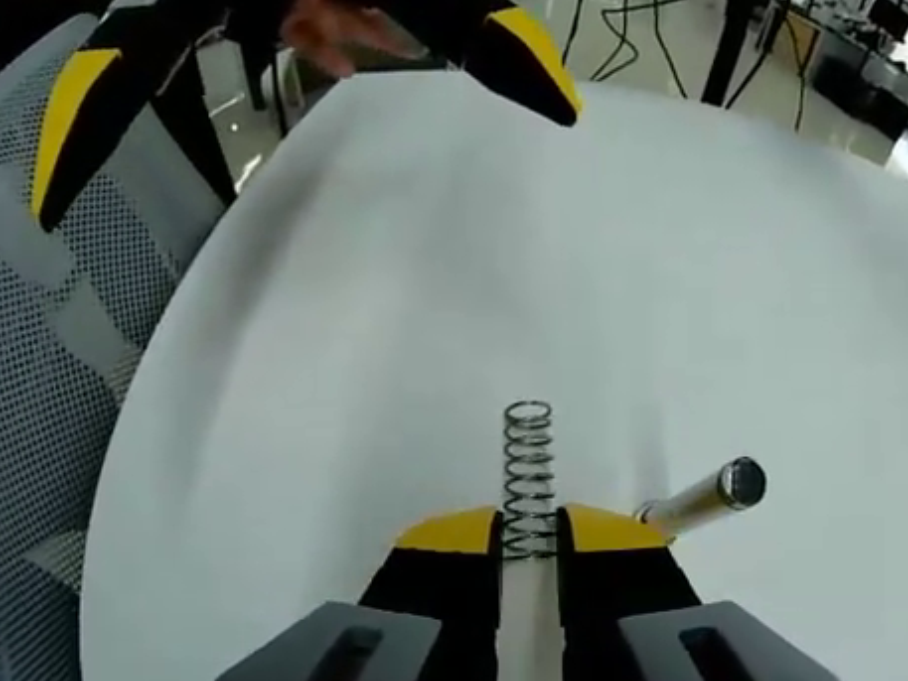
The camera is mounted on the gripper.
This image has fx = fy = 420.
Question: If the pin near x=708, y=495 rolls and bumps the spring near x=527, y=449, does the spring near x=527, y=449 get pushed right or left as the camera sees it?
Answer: left

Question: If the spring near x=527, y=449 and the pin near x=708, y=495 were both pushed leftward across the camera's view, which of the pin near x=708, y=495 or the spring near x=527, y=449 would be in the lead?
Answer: the spring

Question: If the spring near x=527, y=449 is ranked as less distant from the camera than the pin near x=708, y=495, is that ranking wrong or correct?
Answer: wrong

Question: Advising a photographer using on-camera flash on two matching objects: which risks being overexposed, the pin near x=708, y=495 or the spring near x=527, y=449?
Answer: the pin

